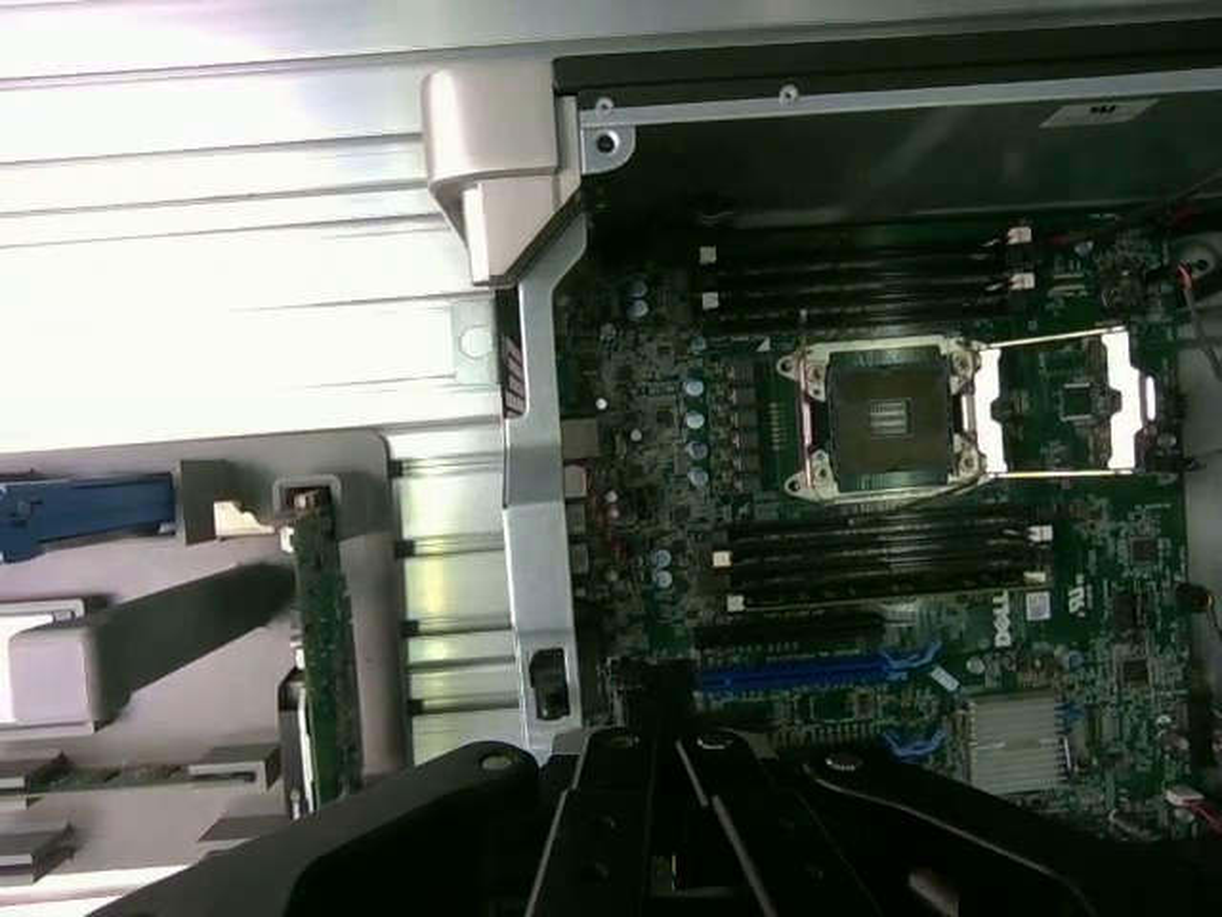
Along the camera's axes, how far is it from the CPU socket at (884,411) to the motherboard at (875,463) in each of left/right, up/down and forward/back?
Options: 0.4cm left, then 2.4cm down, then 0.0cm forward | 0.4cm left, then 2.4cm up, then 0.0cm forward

0.4cm left, then 2.4cm down, then 0.0cm forward

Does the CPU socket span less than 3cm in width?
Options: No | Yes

No

